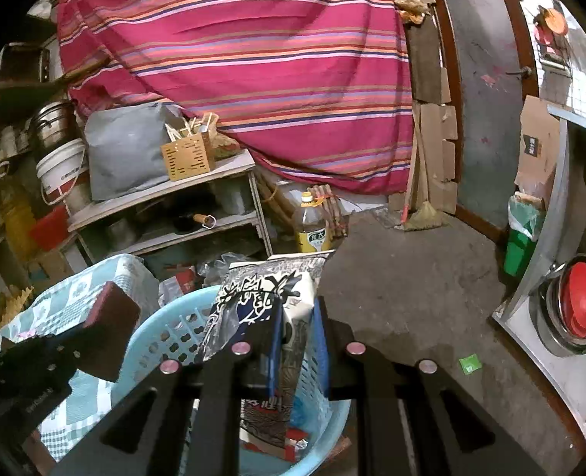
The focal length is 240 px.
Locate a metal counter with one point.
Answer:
(523, 322)

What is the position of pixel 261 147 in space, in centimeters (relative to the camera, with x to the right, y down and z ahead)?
(-14.3, -40.9, 100.6)

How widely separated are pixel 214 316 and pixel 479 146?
4.717 ft

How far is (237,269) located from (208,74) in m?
1.006

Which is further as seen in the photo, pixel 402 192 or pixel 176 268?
pixel 402 192

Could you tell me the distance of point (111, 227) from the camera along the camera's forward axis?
2.430ft

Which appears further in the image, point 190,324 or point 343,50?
point 343,50

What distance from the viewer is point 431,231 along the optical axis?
1.190 metres

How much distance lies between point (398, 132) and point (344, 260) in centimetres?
80.4

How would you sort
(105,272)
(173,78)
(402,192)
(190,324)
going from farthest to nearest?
(402,192) > (173,78) > (105,272) > (190,324)

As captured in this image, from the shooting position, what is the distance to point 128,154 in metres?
0.643

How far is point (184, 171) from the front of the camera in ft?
2.250

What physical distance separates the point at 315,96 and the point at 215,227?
2.434ft

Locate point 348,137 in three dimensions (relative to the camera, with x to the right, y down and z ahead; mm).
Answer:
(276, -508, 1098)

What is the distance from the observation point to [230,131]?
3.066 ft

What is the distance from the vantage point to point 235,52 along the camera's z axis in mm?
778

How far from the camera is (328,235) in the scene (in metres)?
1.086

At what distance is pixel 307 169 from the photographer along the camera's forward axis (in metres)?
1.159
